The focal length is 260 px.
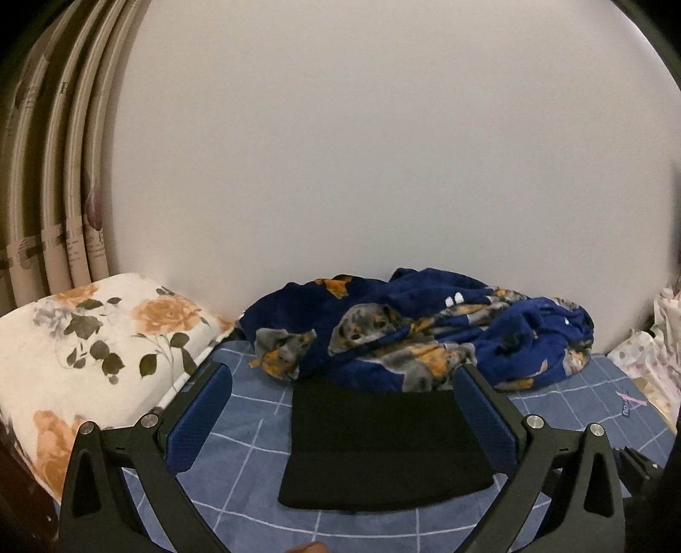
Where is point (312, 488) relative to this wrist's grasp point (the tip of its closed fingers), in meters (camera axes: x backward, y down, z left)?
(-0.126, 0.217, 0.036)

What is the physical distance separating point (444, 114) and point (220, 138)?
0.52 meters

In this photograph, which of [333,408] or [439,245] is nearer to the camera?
[333,408]

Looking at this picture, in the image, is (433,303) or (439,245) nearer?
(433,303)

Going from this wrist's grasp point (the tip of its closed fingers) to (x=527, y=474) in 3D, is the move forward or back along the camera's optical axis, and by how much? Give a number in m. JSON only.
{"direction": "back", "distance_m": 0.090}

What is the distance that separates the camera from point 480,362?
0.41 meters

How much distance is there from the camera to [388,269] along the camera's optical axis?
0.58 m

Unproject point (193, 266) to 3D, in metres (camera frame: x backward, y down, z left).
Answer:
(-0.616, -0.055, 0.390)

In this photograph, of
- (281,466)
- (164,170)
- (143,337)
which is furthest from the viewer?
(164,170)

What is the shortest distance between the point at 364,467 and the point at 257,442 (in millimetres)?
165

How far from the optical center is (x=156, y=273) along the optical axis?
0.63 meters

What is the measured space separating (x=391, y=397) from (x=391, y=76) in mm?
641

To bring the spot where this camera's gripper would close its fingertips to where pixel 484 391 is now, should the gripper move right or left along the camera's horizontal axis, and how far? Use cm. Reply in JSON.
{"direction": "right", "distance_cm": 5.3}

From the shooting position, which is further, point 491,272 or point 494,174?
point 491,272

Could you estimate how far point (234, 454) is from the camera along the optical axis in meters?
0.31

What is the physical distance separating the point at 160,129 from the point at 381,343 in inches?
30.39

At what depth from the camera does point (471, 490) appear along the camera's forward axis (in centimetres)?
23.8

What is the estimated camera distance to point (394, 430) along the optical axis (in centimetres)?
35.3

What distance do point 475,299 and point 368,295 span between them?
230mm

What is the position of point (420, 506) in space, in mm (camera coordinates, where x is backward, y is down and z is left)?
(-232, 275, -99)

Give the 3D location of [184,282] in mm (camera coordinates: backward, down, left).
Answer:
(-633, -14, 433)

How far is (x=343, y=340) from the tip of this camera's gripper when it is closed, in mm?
307

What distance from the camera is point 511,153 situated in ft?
1.49

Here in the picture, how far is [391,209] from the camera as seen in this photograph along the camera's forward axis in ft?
1.75

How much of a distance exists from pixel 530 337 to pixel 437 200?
0.35 m

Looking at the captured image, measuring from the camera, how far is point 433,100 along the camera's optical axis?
17.21 inches

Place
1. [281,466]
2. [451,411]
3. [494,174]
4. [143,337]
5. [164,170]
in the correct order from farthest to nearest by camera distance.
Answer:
[164,170] → [494,174] → [143,337] → [451,411] → [281,466]
